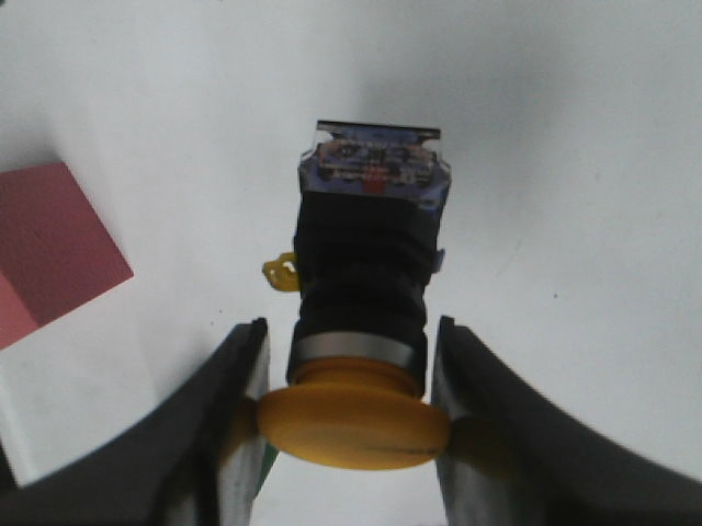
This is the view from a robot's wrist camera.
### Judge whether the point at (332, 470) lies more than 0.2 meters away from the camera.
Yes

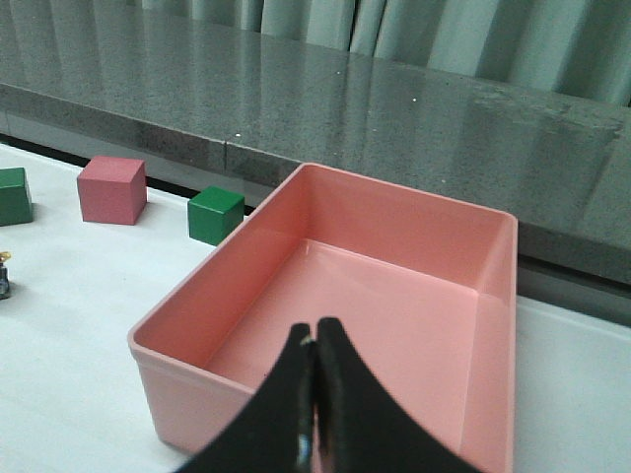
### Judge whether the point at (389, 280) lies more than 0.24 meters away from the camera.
Yes

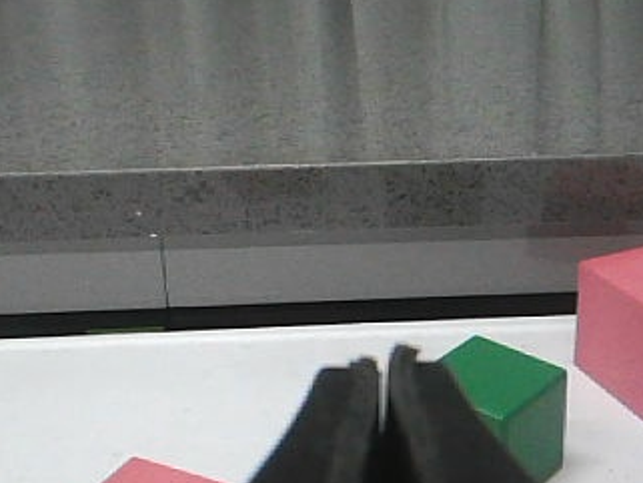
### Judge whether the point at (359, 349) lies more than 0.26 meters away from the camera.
Yes

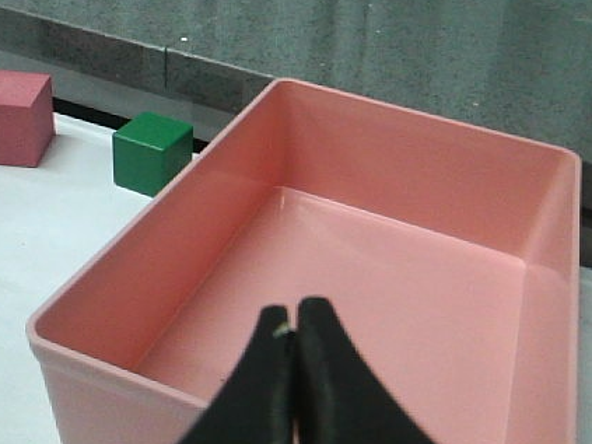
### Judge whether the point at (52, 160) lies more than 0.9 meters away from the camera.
No

